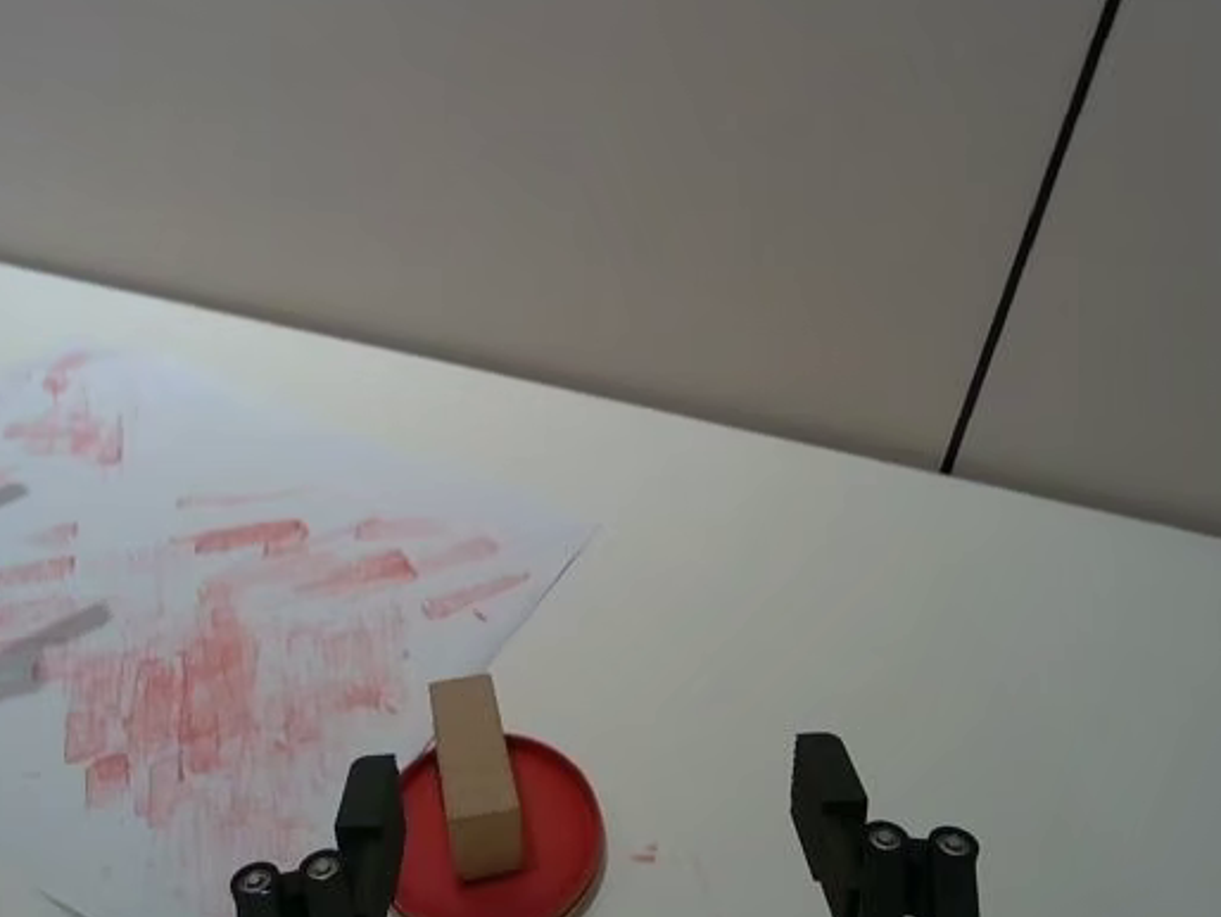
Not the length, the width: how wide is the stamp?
18 mm
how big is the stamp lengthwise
54 mm
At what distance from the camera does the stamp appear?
243 mm
